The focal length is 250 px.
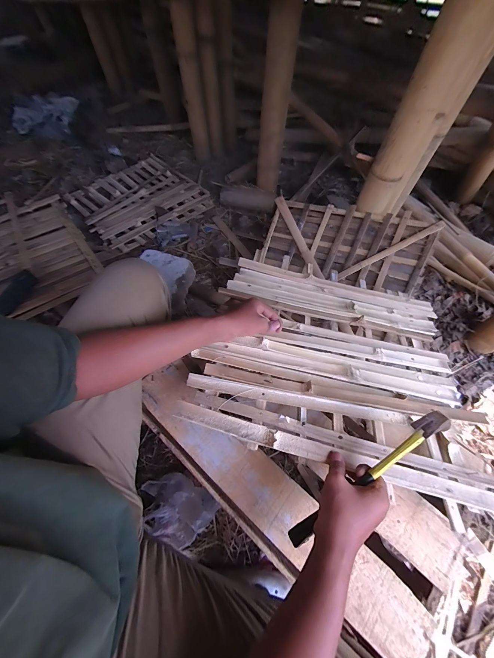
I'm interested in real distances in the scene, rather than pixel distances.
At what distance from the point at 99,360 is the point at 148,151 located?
1448mm

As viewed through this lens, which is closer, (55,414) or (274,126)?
(55,414)

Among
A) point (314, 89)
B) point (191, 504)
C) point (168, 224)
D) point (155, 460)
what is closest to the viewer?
point (191, 504)

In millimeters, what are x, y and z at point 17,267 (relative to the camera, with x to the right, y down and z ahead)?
(-788, -213, 871)

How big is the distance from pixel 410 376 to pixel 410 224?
493 millimetres

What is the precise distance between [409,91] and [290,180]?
0.710m

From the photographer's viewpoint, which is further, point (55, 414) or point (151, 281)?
point (151, 281)

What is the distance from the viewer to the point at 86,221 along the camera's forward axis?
1050mm

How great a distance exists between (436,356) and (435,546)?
34.6 centimetres

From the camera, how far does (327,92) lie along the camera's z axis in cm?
129.5

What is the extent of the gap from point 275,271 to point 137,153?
1.269 m

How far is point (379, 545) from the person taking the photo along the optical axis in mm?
515

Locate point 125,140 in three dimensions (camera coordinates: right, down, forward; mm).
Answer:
(-648, -1002, 1348)

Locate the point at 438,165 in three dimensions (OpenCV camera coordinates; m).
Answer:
(0.877, -0.747, 1.159)

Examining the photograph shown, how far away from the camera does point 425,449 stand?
0.441 meters

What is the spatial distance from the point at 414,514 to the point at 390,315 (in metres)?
0.403

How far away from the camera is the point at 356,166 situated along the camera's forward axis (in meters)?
0.946

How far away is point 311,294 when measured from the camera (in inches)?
24.57

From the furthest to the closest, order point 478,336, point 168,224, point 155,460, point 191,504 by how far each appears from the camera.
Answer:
point 168,224
point 478,336
point 155,460
point 191,504

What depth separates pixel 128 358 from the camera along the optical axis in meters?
0.376

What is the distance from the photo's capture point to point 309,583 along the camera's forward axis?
282 millimetres

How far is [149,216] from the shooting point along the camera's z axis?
1.099 metres

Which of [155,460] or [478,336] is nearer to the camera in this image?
[155,460]
